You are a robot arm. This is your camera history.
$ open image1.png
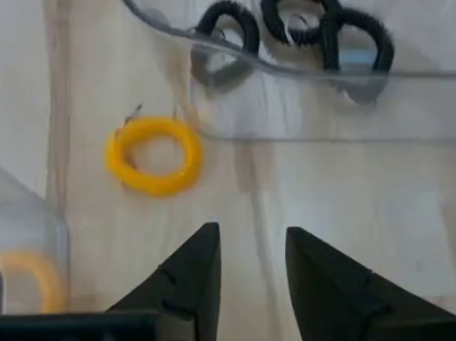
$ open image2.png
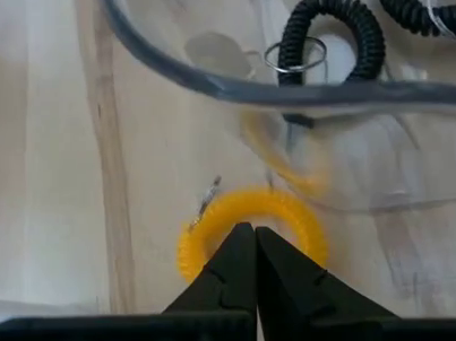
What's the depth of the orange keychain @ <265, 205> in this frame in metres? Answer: About 0.138 metres
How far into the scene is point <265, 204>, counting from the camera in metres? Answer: About 0.138 metres
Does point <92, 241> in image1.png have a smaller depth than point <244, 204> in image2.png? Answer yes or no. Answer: No
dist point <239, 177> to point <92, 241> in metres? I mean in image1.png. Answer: About 0.088 metres
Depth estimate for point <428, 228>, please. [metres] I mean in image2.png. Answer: About 0.126 metres
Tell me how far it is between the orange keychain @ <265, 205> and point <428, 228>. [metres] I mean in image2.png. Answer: About 0.057 metres
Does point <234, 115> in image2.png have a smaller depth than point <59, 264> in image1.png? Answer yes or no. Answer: Yes
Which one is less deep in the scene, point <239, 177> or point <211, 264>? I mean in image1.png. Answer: Point <211, 264>
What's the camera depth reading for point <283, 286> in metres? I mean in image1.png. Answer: About 0.191 metres
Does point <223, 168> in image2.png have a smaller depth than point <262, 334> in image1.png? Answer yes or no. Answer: Yes
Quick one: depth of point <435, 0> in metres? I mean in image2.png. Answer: About 0.150 metres
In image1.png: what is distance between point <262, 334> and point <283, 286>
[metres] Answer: About 0.027 metres
